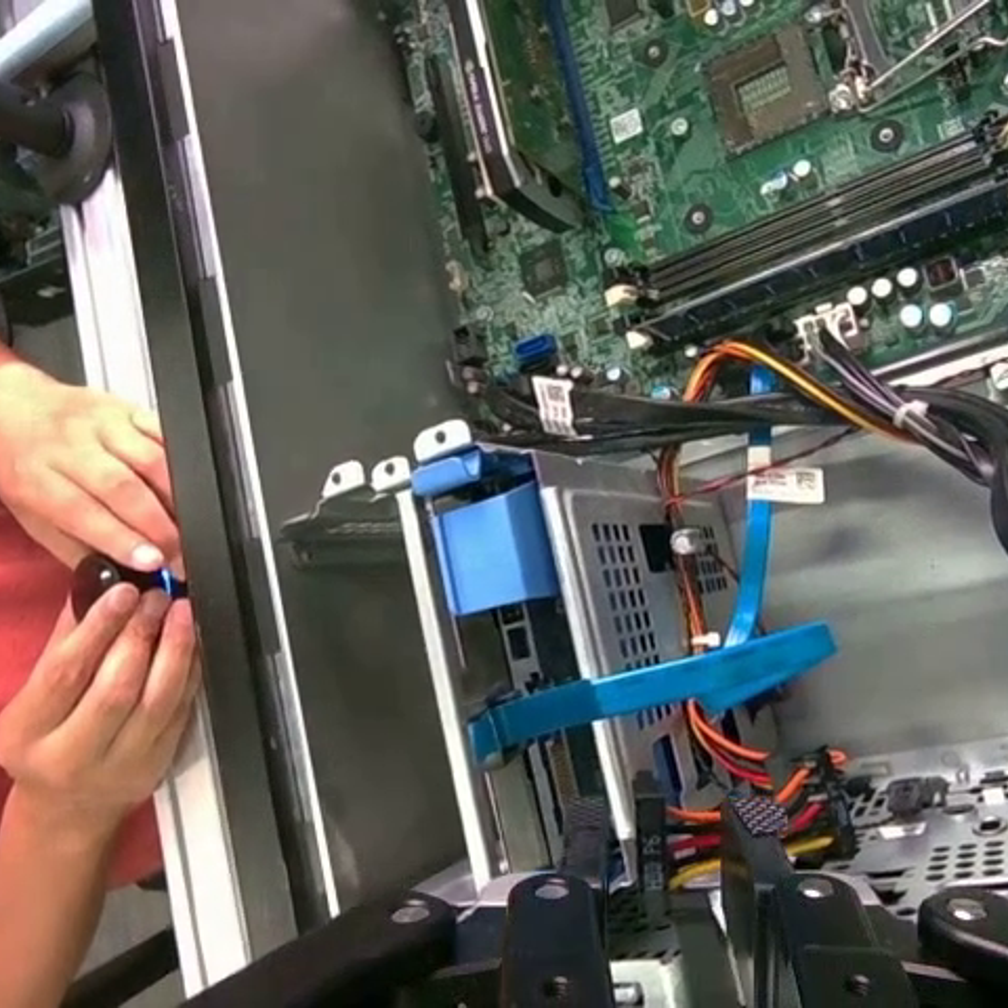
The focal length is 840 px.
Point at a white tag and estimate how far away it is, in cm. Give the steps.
Pixel: (775, 484)
Edges: (748, 486), (824, 486)
Apparent size = 824 − 748 = 76 px
Actual size ≈ 2.5 cm
Distance = focal length × actual size / apparent size = 840 × 2.5 / 76 = 27.6 cm
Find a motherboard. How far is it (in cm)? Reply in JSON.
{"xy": [673, 177], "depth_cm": 33.9}
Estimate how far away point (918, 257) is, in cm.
29.2
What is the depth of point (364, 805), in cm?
24.4
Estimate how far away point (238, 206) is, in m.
0.253
